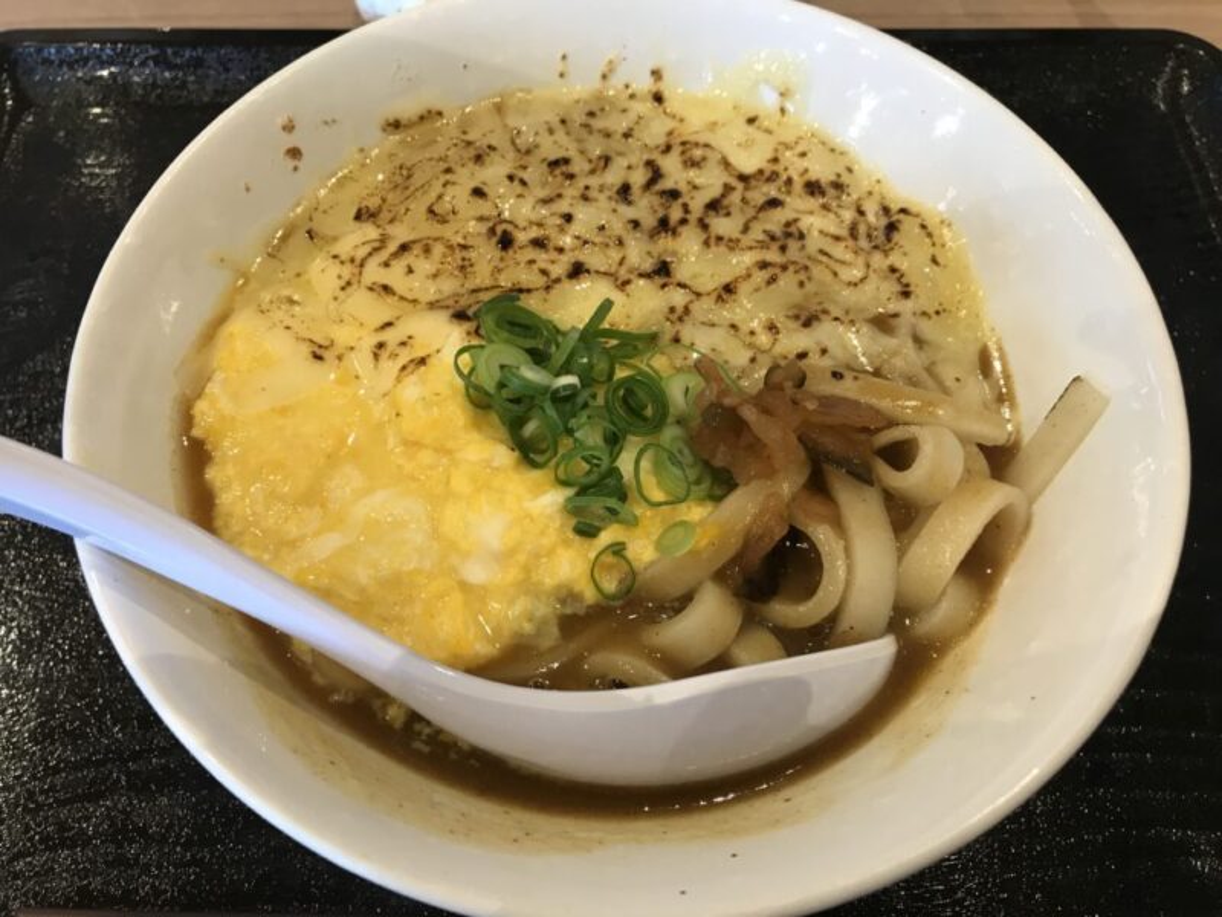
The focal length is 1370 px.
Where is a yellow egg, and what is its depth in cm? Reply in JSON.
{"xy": [396, 494], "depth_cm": 26.8}
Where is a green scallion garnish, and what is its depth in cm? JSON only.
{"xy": [591, 416], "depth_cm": 26.8}
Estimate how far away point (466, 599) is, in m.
0.26
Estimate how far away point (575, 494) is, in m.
0.26
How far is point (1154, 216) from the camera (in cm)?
33.8
